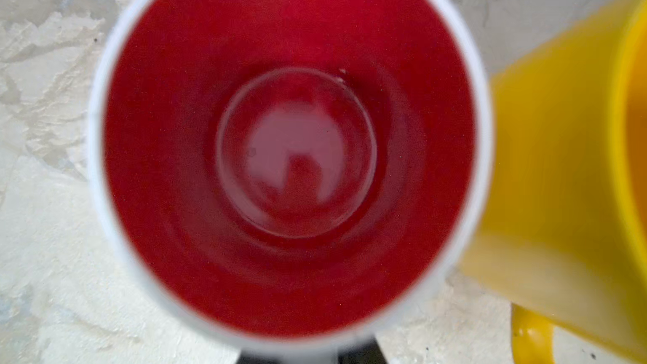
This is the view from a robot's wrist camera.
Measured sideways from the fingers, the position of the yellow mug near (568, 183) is 5 centimetres to the right.
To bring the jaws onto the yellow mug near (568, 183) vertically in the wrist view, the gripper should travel 6 centimetres up.
